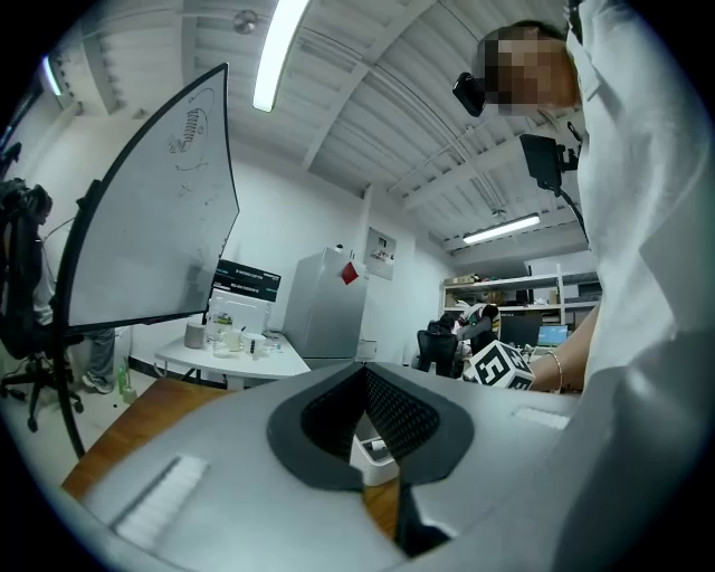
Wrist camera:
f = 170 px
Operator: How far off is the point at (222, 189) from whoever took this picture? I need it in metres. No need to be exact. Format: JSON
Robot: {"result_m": 0.8}
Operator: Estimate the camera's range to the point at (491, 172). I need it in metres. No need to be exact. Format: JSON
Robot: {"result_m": 1.6}
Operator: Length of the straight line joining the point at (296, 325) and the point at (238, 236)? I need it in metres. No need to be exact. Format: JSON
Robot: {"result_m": 1.1}
